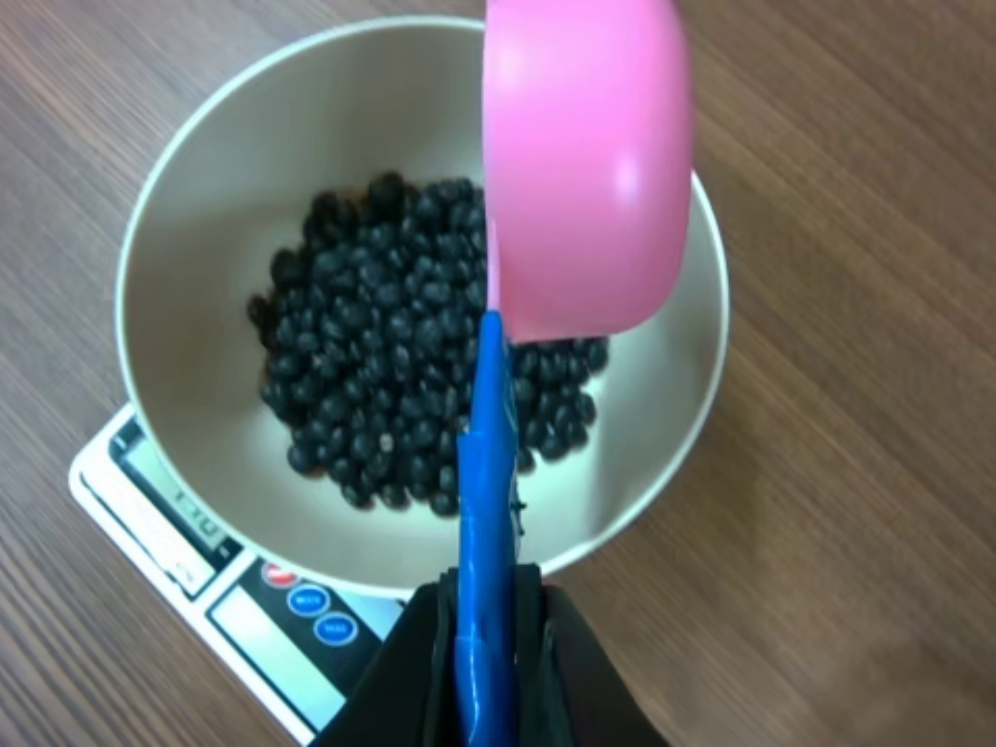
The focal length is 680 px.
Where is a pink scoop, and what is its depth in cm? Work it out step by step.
Position in the image: (588, 73)
Edge pixels: (486, 171), (689, 171)
Span in the image = 689 − 486 = 203 px
Real span ≈ 3.3 cm
Depth = focal length × real span ÷ span in the image = 680 × 3.3 ÷ 203 = 11.1 cm
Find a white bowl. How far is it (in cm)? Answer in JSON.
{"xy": [351, 106], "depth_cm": 22.1}
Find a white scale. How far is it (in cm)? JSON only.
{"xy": [291, 631], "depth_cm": 24.3}
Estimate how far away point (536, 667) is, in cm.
7.2
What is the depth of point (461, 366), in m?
0.229
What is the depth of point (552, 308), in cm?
12.1
